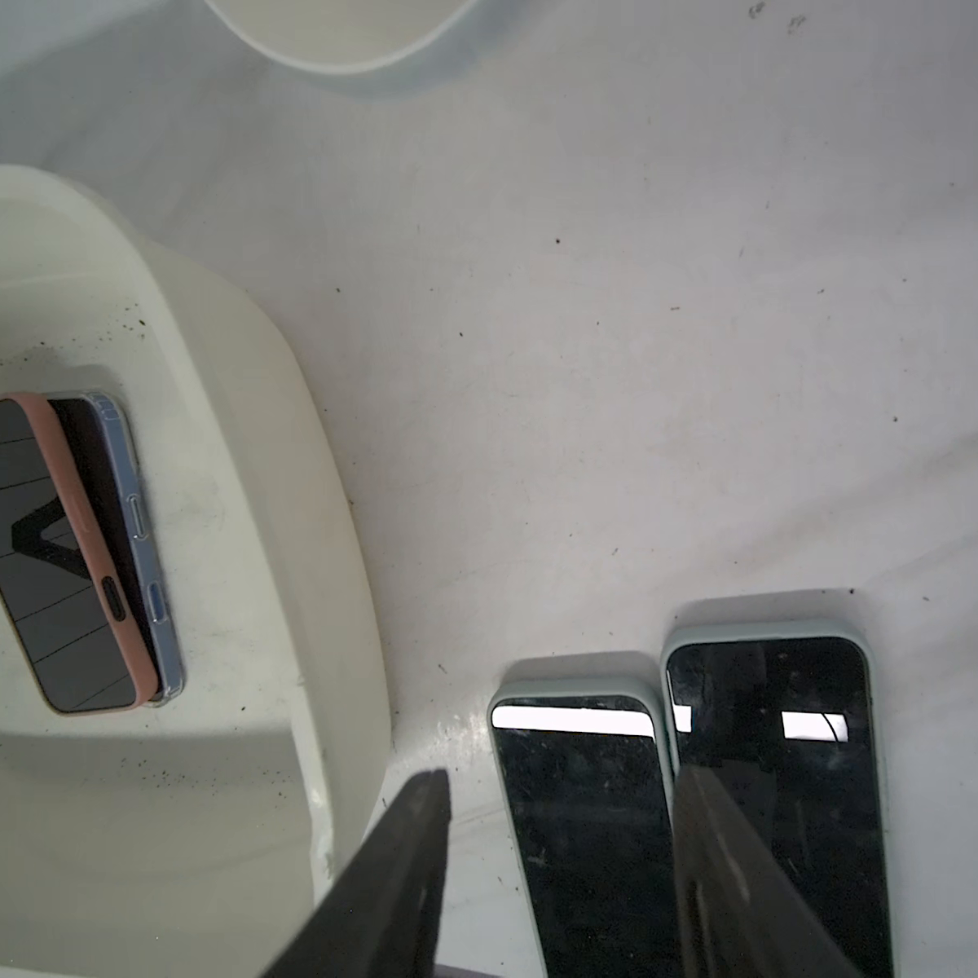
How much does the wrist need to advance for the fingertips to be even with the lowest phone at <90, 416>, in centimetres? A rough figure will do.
18 centimetres
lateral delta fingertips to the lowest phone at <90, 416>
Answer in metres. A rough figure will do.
Left by 0.22 metres
